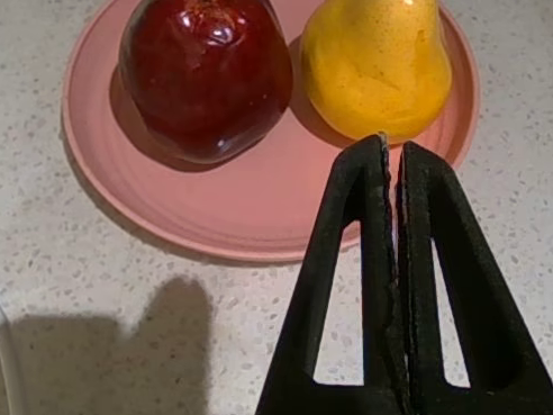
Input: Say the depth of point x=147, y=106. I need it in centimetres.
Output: I'd say 30.6 centimetres.
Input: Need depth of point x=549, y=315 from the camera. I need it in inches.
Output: Looks like 12.5 inches.
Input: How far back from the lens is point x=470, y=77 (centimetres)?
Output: Approximately 36.4 centimetres.
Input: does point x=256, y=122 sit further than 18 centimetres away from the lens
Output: yes
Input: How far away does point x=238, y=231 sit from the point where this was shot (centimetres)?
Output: Depth: 33.1 centimetres.
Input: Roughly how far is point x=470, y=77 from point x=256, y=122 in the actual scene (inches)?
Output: Looks like 4.7 inches.
